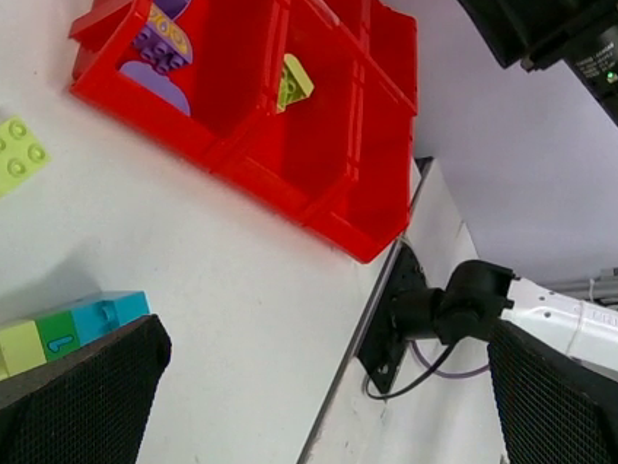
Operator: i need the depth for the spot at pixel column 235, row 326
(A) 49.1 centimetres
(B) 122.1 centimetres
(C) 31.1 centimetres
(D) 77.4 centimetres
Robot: (A)
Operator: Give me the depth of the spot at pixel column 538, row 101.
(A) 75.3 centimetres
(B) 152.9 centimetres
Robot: (A)
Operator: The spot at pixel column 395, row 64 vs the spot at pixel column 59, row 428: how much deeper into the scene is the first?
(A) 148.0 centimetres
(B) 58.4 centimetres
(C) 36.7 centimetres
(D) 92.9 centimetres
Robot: (B)
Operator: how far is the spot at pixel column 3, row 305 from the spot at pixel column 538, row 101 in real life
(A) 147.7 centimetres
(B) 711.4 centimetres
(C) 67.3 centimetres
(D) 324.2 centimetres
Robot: (C)
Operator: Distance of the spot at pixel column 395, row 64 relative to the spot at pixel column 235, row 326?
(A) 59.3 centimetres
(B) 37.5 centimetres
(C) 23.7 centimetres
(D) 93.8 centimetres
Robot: (B)
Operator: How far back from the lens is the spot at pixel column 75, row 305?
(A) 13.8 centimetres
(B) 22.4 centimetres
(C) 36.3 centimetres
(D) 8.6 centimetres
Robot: (C)
